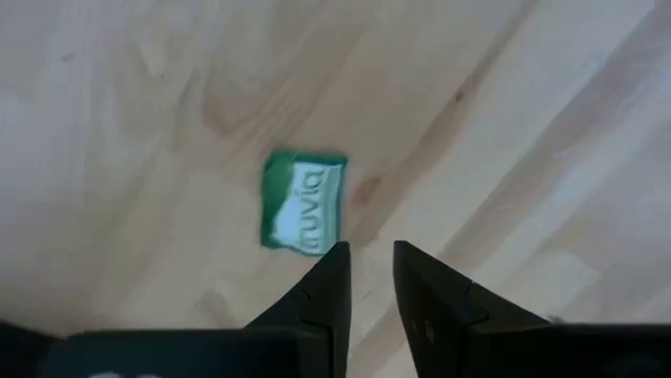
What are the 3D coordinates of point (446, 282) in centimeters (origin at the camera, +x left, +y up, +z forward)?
(-2.4, -2.0, 7.5)

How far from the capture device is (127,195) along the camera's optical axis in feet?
0.48

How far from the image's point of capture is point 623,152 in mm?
171

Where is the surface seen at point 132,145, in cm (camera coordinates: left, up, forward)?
(8.5, 1.9, 13.9)

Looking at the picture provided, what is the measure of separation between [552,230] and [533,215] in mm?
17

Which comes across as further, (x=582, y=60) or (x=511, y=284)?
(x=511, y=284)

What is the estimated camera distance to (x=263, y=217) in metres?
0.16

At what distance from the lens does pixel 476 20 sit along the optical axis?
13.6 centimetres

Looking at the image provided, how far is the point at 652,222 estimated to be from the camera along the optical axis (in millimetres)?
193

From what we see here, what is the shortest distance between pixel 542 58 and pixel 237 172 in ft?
0.47

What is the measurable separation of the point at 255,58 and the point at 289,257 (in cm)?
9.4

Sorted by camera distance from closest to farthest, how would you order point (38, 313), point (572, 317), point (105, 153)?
point (105, 153)
point (38, 313)
point (572, 317)

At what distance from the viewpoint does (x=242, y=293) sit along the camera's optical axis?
0.581 feet

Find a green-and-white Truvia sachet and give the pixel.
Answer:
[303, 203]

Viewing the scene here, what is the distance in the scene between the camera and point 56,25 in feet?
0.39

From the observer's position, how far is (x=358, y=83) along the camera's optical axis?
140 millimetres

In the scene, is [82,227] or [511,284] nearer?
[82,227]

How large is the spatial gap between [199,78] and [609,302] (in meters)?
0.27
